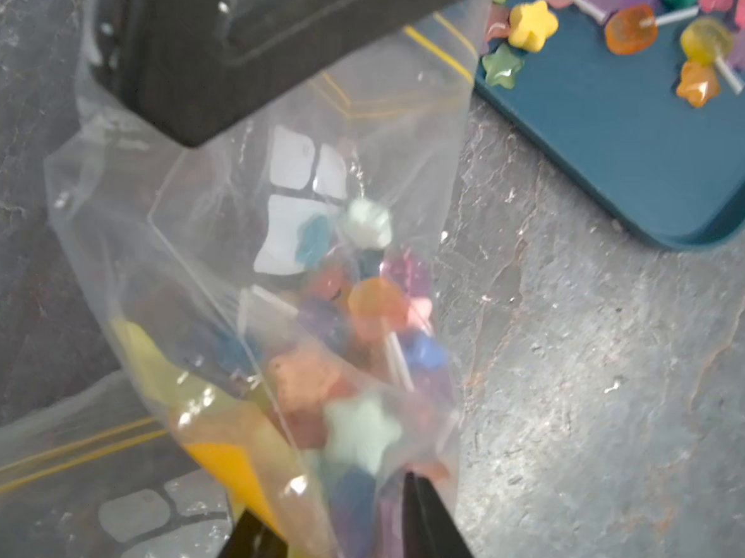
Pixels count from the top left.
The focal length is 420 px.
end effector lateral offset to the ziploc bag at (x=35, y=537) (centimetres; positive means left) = 13
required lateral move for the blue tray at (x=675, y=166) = right
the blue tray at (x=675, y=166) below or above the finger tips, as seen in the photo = above
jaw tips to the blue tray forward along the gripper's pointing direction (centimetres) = 15
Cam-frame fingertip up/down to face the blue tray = up
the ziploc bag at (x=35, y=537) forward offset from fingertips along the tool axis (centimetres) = 5
